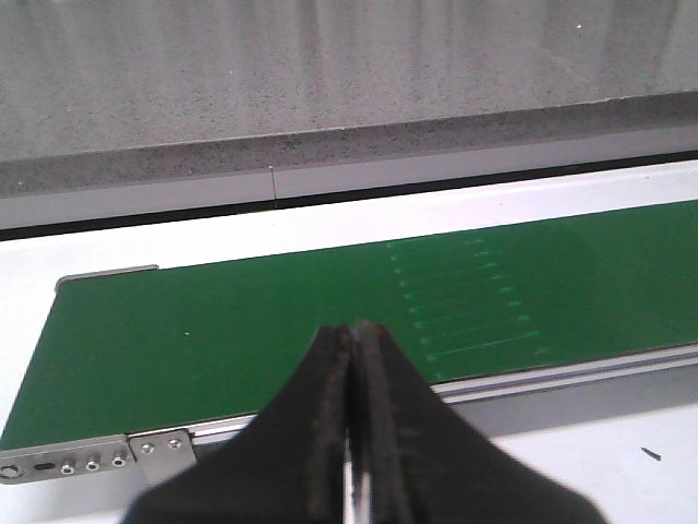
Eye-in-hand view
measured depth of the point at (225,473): 2.5 in
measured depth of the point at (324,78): 26.6 in
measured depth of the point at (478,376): 13.4 in
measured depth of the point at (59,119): 23.5 in
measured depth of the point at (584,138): 24.3 in
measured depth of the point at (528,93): 24.3 in
